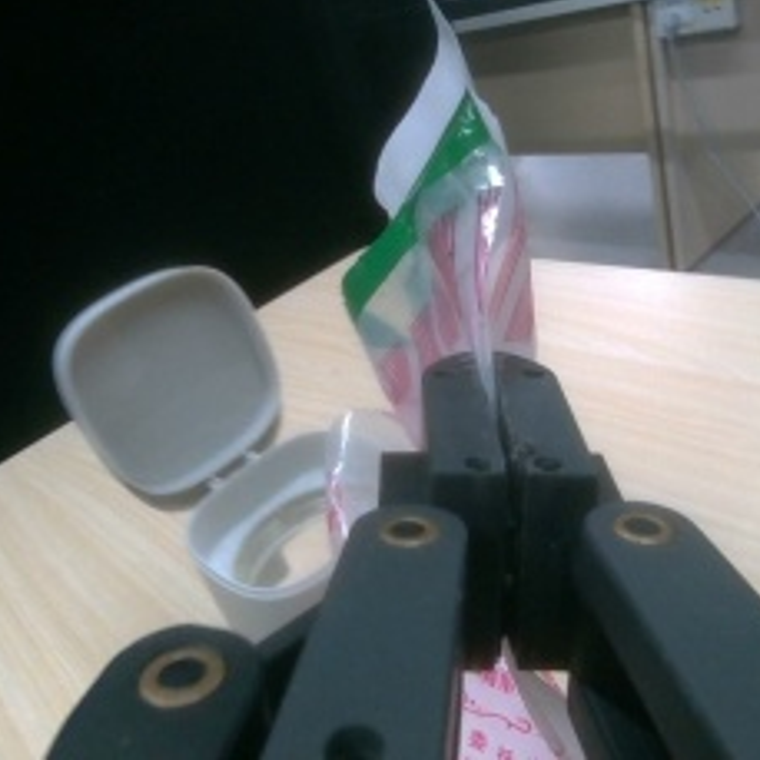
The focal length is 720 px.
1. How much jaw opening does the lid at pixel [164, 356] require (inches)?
I'd estimate 2.9 in.
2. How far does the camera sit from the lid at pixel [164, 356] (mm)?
The camera is 264 mm from the lid at pixel [164, 356].
